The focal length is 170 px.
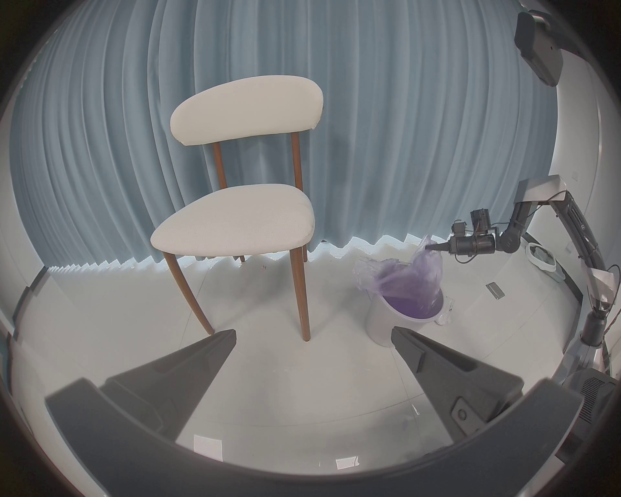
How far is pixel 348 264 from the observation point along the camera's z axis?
0.87 meters

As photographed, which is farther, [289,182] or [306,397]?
[289,182]

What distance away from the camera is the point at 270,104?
1.273ft

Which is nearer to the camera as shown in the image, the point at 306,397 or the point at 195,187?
the point at 306,397

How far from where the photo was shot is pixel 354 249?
968mm

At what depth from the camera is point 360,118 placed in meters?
0.57

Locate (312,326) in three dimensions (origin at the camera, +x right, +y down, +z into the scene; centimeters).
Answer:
(0.8, 29.6, 60.2)

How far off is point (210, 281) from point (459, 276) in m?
1.37

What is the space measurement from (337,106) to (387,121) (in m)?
0.23

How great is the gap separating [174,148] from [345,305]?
0.96 meters

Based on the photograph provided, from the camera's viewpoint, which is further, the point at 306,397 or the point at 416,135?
the point at 416,135

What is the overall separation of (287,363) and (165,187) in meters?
0.92

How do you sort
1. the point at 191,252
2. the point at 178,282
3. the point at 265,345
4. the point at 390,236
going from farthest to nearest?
the point at 390,236 > the point at 265,345 > the point at 178,282 > the point at 191,252

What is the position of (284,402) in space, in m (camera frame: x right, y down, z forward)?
(-0.077, 0.461, 0.390)

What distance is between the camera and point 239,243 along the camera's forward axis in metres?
0.29

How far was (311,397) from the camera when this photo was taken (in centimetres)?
40.3

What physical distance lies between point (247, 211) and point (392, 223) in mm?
860

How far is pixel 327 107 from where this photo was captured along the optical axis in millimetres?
537

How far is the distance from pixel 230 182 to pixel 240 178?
0.05 m

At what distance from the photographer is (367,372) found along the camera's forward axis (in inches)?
18.01

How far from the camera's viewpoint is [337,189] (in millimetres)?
750

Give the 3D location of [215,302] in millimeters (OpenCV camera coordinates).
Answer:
(-428, 242, 678)

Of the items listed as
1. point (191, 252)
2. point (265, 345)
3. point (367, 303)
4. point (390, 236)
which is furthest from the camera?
point (390, 236)
